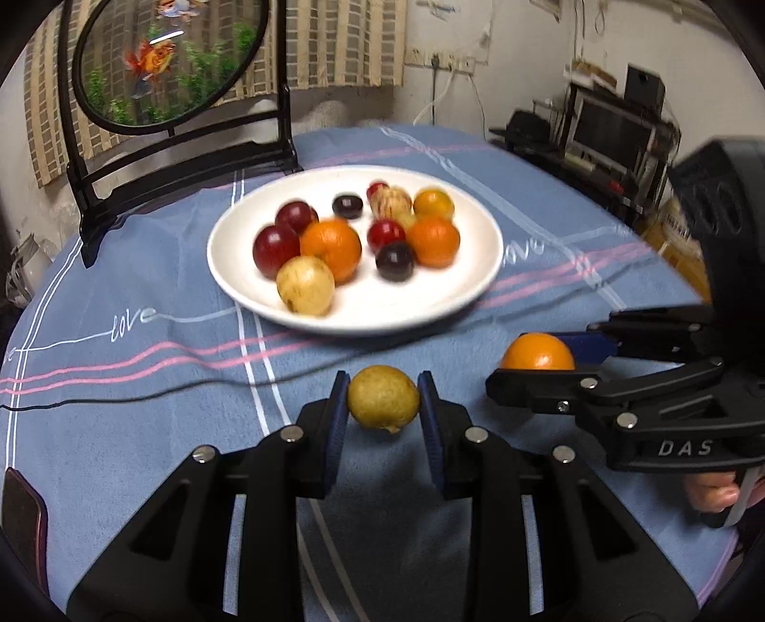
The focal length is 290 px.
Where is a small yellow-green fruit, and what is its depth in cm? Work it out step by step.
Location: (384, 403)
Edge pixels: (376, 429), (391, 366)
Apparent size = sqrt((391 - 376)^2 + (429 - 366)^2) = 65 px
Real size ≈ 2.5 cm
Depth = focal length * real size / apparent size = 290 * 2.5 / 65 = 11.2 cm
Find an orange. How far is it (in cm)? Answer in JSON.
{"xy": [538, 352], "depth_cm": 11.9}
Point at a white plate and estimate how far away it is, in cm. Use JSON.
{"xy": [469, 292], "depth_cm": 17.8}
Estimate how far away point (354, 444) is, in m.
0.142
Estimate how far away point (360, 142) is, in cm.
47.9
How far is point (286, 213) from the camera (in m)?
0.233
